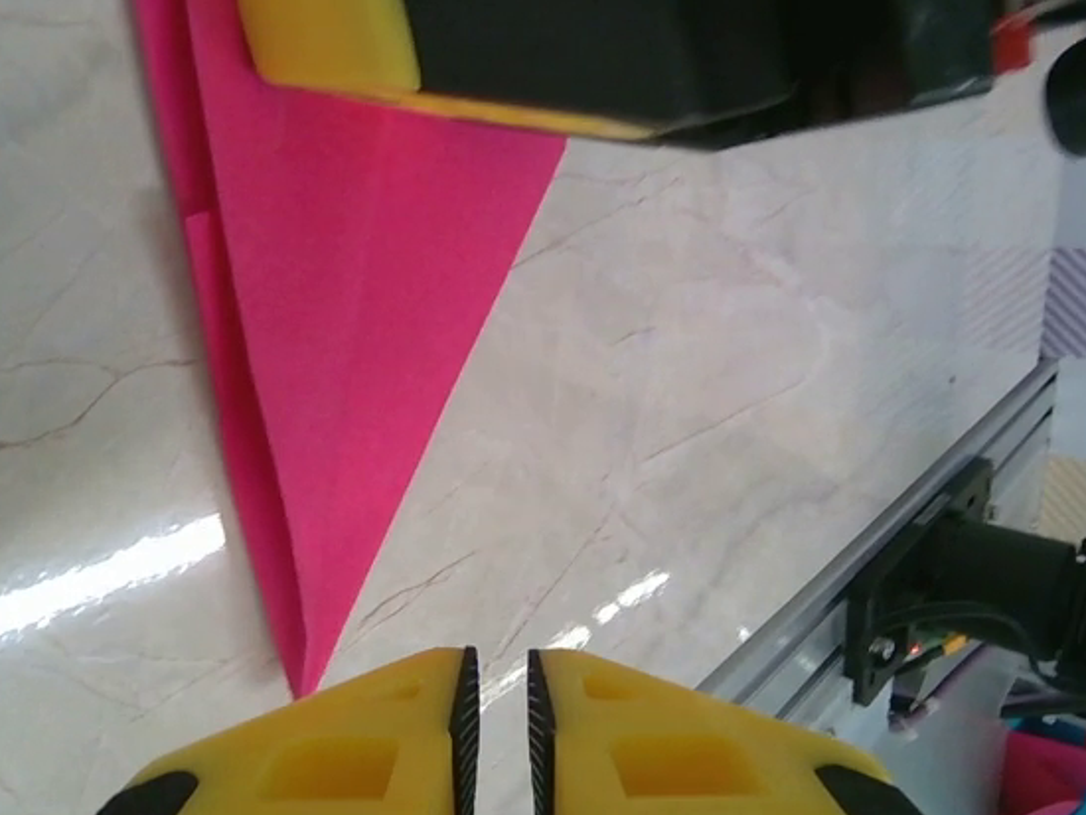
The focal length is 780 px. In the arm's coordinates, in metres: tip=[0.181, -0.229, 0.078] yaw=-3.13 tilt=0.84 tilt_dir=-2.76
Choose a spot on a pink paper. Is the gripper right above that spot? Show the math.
Pink paper: at (356, 231)
Where the gripper would land: (240, 550)
Offset right in the picture ~ 0.025 m
Offset up in the picture ~ 0.055 m
Picture right, in the arm's axes = (cos(yaw), sin(yaw)) = (cos(-3.13), sin(-3.13)) = (-1.000, -0.012)
Picture up, in the arm's axes = (-sin(yaw), cos(yaw)) = (0.012, -1.000)
Move = offset right * picture right + offset up * picture up = 0.025 * (-1.000, -0.012) + 0.055 * (0.012, -1.000) = (-0.024, -0.055) m
New position = tip + move = (0.181, -0.229) + (-0.024, -0.055) = (0.157, -0.284) m
Length of the move = sqrt((-0.024)**2 + (-0.055)**2) = 0.060 m
Lined up (within 0.02 m)? 0.060 >= 0.02, so no
